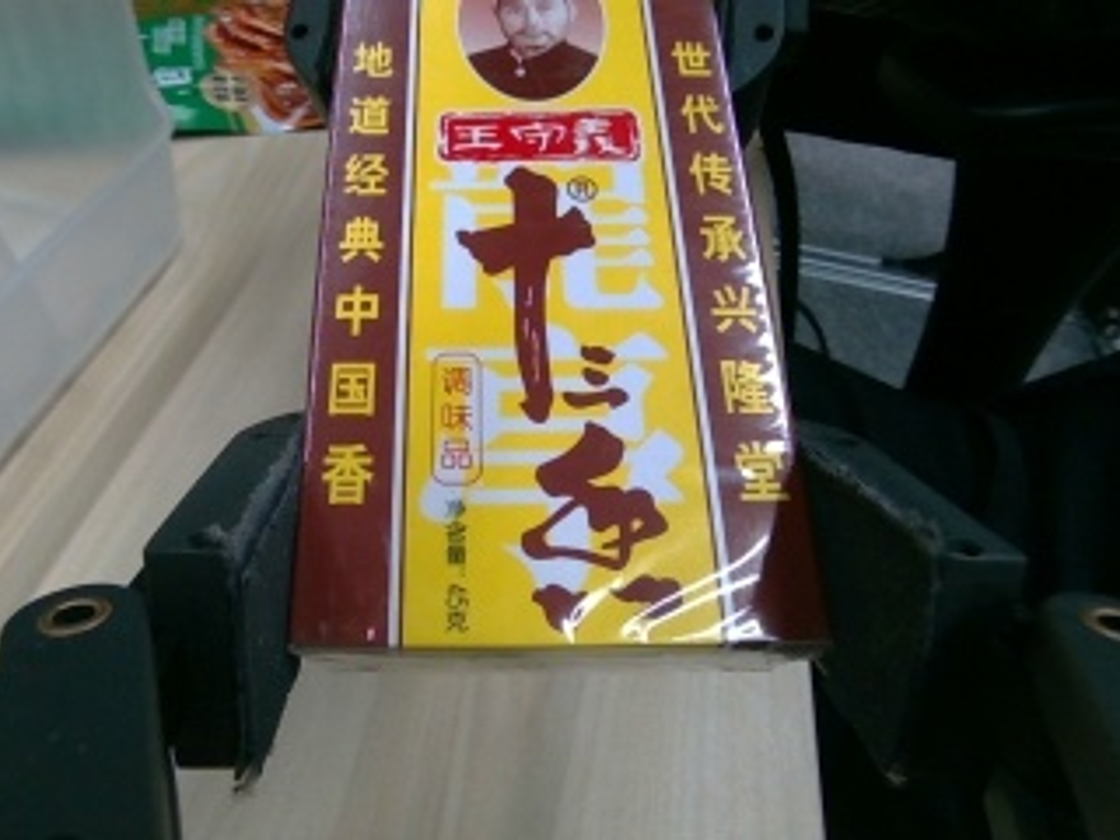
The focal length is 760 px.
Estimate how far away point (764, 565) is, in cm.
7.6
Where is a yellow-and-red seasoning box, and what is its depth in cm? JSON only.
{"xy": [554, 505], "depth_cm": 7.8}
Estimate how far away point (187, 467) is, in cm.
21.9
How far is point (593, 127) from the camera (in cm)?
9.8
